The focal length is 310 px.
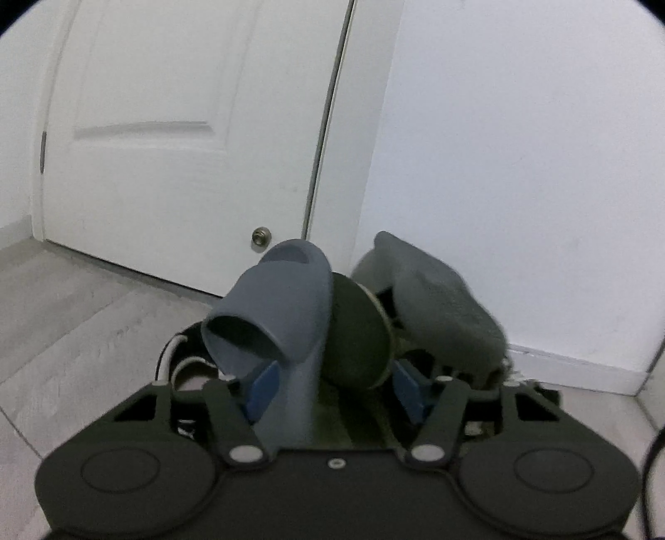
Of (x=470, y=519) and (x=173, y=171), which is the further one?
(x=173, y=171)

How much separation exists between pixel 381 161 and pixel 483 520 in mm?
411

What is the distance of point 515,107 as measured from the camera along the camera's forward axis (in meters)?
0.32

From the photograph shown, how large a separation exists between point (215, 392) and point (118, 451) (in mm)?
40

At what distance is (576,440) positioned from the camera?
0.168ft

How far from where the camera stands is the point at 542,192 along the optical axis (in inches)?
14.21

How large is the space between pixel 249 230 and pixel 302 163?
0.13 metres

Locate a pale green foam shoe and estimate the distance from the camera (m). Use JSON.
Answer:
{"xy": [353, 332], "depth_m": 0.247}

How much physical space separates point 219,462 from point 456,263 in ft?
1.38

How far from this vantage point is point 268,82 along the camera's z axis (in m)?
0.36

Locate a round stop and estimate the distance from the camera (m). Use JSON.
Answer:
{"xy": [261, 239], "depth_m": 0.451}

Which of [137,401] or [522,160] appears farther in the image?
[522,160]

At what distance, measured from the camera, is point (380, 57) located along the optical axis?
328 millimetres

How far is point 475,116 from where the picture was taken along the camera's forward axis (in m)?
0.34

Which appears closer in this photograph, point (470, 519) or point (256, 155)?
point (470, 519)

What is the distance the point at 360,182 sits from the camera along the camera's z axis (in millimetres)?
402

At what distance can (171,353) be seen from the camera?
0.26m

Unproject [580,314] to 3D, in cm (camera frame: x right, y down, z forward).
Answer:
(41.6, 4.3, 41.4)

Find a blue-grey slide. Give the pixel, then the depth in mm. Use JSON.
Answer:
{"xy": [287, 303], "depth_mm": 244}

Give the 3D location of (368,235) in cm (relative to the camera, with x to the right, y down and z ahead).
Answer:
(4.2, -7.6, 43.0)

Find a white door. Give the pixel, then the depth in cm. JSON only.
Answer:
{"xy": [187, 125], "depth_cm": 39.9}
